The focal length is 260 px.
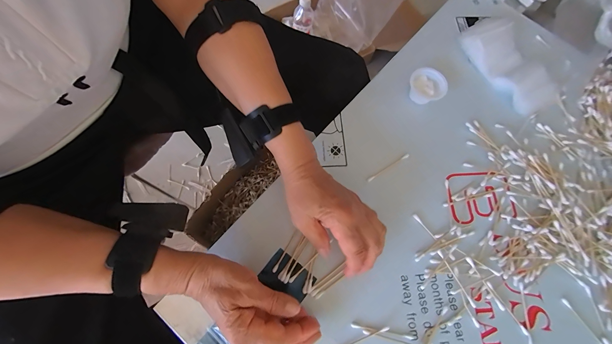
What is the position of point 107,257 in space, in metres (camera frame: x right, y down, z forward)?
(-0.171, 0.074, 0.228)

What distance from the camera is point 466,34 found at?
1.399 feet

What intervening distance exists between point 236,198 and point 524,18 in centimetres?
72.6

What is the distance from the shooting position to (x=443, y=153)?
0.386 meters

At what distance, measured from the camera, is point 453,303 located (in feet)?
1.061

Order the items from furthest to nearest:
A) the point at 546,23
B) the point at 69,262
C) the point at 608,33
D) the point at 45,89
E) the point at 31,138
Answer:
1. the point at 546,23
2. the point at 608,33
3. the point at 31,138
4. the point at 69,262
5. the point at 45,89

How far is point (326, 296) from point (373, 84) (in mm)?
330

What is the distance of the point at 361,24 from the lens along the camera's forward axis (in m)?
0.923

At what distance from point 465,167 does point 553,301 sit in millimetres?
191

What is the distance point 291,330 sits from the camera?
25.5cm

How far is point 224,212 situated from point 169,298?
1.394 feet

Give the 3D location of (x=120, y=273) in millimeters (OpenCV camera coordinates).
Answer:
(-159, 87, 227)

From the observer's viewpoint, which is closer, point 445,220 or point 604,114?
point 445,220

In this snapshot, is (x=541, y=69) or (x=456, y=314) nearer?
(x=456, y=314)

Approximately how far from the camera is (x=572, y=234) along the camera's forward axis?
341mm

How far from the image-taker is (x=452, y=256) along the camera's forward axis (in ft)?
1.107

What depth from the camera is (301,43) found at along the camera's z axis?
0.410 m

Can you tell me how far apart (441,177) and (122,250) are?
38.0 centimetres

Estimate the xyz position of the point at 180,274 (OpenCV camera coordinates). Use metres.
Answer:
(-0.116, 0.095, 0.244)

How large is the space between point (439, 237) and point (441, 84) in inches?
8.56

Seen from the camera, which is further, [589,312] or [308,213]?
[589,312]

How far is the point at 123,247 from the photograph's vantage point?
0.781ft

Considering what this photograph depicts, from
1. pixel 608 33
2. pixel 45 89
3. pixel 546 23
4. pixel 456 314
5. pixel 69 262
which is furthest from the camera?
pixel 546 23
